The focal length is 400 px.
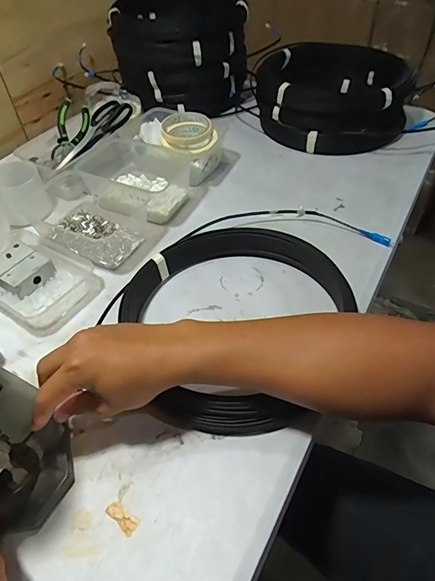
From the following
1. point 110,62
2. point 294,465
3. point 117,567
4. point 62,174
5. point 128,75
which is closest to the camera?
point 117,567

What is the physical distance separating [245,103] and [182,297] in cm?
56.3

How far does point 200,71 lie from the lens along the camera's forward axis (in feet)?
2.59

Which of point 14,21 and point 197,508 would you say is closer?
point 197,508

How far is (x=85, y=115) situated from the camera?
2.441ft

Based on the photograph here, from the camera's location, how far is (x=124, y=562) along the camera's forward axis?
336mm

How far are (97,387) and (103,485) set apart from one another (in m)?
0.11

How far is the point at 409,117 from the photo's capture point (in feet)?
2.79

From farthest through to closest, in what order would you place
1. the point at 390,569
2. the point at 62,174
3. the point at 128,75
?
1. the point at 128,75
2. the point at 62,174
3. the point at 390,569

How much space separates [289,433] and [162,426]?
0.426 feet

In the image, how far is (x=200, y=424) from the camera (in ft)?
1.33

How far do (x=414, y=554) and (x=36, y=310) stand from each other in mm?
532

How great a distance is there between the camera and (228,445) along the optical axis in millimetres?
398

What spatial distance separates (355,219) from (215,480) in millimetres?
436

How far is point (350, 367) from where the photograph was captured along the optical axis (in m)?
0.33

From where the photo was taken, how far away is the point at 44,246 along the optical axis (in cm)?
60.2

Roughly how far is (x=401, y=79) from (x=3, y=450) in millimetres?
924

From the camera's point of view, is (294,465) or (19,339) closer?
(294,465)

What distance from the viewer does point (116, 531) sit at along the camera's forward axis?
353 mm

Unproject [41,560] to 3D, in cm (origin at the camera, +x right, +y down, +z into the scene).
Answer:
(-15.0, 23.0, 34.2)

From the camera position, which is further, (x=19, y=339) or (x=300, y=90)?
(x=300, y=90)

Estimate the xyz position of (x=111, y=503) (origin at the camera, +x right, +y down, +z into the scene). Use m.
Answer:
(-0.097, 0.195, 0.369)

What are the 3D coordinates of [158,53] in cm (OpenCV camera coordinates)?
(-11.3, -45.7, 77.4)
